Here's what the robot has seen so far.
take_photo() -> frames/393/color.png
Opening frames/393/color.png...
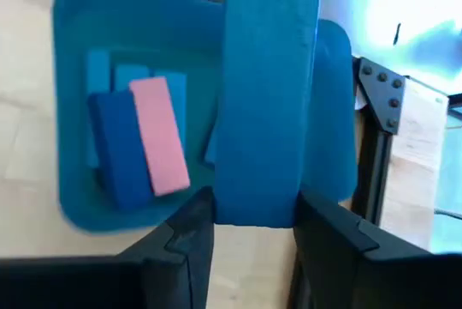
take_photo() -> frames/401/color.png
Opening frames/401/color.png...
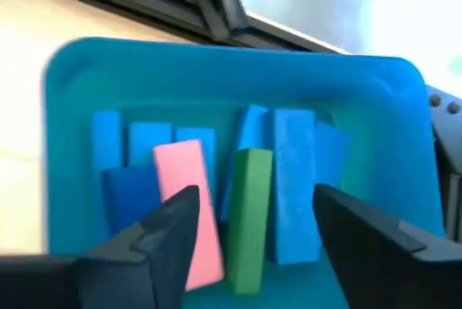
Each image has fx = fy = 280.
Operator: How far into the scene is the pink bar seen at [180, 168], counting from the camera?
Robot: 0.148 metres
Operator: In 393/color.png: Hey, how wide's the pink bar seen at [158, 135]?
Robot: 0.026 metres
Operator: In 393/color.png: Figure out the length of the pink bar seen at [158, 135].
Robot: 0.077 metres
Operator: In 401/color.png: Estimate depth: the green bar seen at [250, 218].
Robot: 0.147 metres
